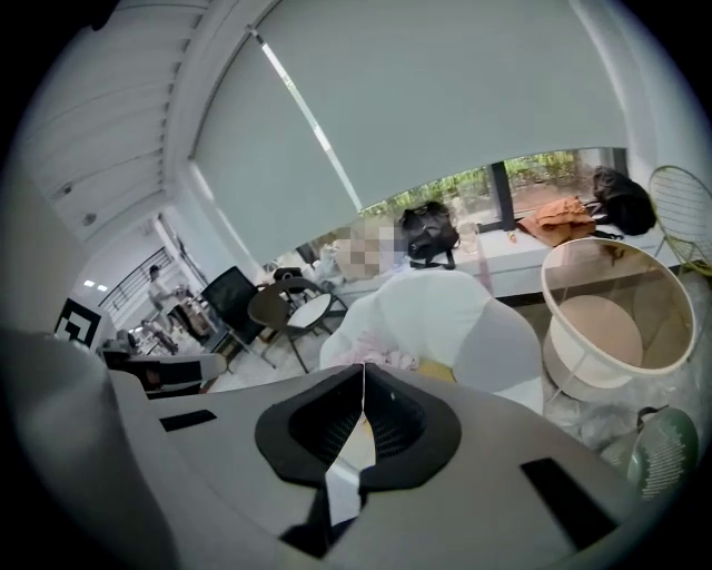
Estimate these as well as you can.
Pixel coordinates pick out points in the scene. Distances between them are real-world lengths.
The point at (396,344) and the point at (487,314) are three hundred eighty-two millimetres apart.
The point at (510,200) and the point at (257,174) are one thousand seven hundred ninety-eight millimetres apart.
The point at (474,177) and the point at (240,179) are one thousand eight hundred ninety-five millimetres apart.
